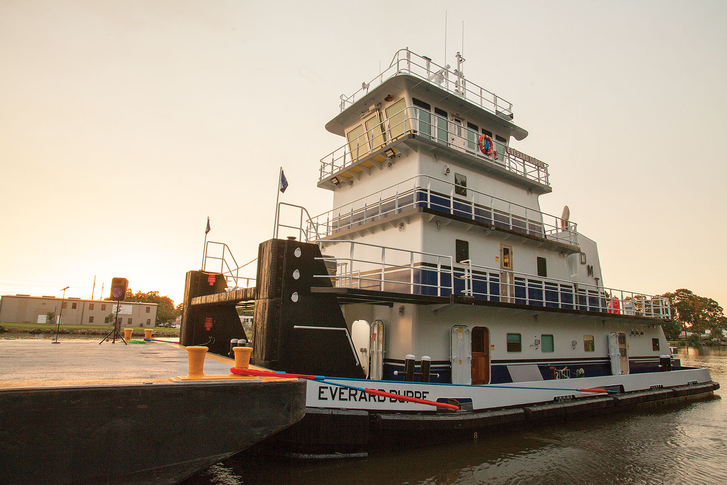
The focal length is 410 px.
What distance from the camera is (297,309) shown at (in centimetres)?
876

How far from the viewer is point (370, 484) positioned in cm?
746

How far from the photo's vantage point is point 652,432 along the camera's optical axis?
12.3m

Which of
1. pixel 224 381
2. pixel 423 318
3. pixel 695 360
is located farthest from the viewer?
pixel 695 360

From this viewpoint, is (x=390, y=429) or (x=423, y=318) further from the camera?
(x=423, y=318)

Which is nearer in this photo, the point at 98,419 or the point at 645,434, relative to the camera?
the point at 98,419

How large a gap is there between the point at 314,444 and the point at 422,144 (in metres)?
9.93

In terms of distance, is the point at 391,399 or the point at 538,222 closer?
the point at 391,399

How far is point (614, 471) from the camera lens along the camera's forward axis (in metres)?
8.92

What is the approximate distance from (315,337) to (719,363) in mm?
46663

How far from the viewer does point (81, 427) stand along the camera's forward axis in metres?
4.70

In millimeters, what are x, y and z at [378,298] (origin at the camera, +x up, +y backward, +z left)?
(-1310, -9664, -346)

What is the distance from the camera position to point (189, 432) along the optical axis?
542cm

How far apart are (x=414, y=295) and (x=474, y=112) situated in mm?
9737

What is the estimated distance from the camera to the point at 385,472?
8047 mm

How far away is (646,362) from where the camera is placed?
1856 centimetres

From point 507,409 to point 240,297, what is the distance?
7.62 metres

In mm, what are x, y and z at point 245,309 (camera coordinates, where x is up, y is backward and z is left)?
(-2178, -13500, 3841)

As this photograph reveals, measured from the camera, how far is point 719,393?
21.0m

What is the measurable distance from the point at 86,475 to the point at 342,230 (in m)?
11.5

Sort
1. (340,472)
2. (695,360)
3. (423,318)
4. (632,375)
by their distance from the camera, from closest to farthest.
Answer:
(340,472)
(423,318)
(632,375)
(695,360)

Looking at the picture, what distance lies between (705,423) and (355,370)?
1296 centimetres

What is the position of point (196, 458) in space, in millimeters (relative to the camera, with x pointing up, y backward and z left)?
(-2828, -5422, 2191)
